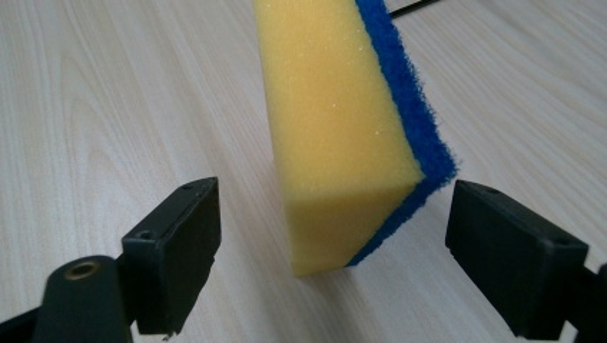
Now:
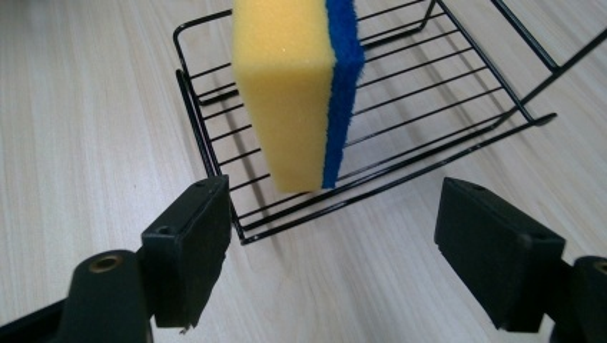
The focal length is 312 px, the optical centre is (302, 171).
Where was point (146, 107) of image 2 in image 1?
out of view
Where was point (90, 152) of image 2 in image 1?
[159, 0]
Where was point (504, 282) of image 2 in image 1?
on the gripper
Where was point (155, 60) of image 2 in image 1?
out of view
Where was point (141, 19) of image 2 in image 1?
out of view
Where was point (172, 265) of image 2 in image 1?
on the gripper
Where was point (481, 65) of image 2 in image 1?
out of view
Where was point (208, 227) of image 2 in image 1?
on the gripper
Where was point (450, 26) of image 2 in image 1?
out of view
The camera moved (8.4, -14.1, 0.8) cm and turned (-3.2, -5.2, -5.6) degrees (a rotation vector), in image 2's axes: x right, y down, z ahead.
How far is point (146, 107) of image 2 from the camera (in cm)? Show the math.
Same point in image 1: out of view, so can't triangulate
Estimated depth ≈ 24.5 cm
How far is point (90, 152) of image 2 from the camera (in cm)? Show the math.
Same point in image 1: (159, 0)
Lens distortion: small
With the camera's turn undone = (159, 0) rotated by (3.2, 5.2, 5.6) degrees = (206, -29)
Parallax in y = -29 - 152 = -181 px
Pixels from centre = -29 - 171 = -200 px
Depth = (focal length · move down - pixels from centre · move ahead) / parallax = (312 · (-14.1) - (-200) · 0.8) / (-181) = (-4399.2 - (-160)) / (-181) = -4239.2 / (-181) = 23.4 cm
